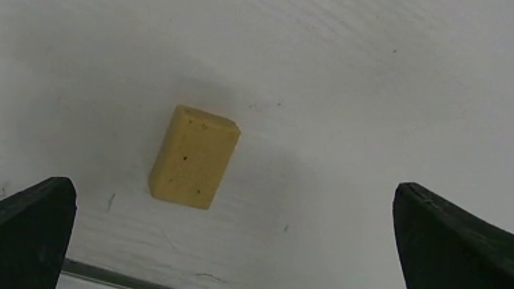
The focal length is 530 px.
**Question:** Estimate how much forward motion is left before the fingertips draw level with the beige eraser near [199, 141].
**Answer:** 0.029 metres.

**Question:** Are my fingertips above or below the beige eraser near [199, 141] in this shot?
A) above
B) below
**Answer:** B) below

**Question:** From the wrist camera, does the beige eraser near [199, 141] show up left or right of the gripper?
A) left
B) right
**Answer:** A) left

